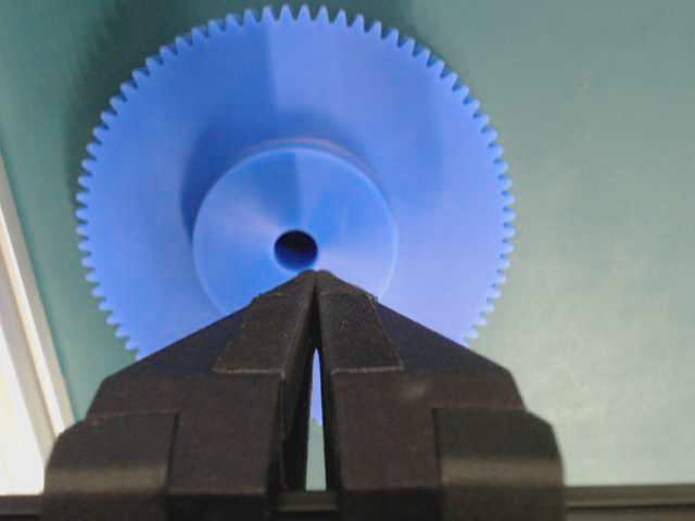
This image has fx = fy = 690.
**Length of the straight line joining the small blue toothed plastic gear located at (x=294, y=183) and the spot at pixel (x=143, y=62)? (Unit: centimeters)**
6 cm

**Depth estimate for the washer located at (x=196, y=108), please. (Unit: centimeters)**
I can't answer that: there isn't a washer in the photo.

